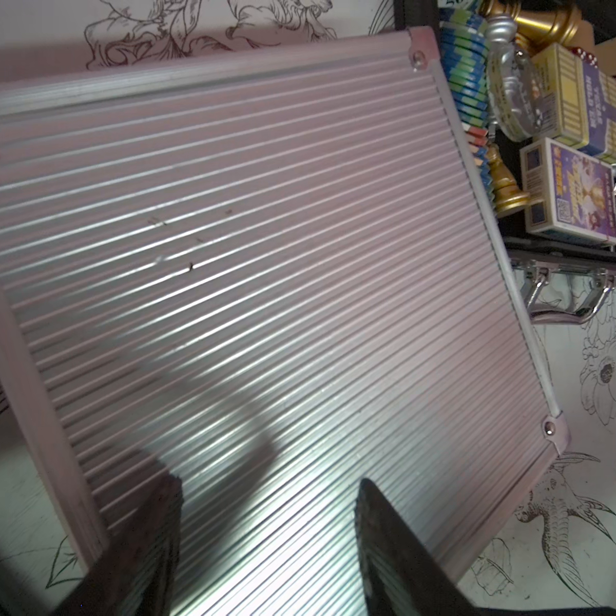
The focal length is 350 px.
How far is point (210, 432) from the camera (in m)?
0.105
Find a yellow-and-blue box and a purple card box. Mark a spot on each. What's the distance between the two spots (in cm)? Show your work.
Yellow-and-blue box: at (580, 106), depth ≈ 25.9 cm
Purple card box: at (570, 193), depth ≈ 24.4 cm
Offset in the image plane ≈ 6.9 cm
Depth offset = 25.9 − 24.4 = 1.5 cm
Total distance = √(offset in the image plane² + depth offset²) = √(6.9² + 1.5²) = 7.1 cm
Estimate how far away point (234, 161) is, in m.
0.117
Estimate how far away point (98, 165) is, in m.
0.100
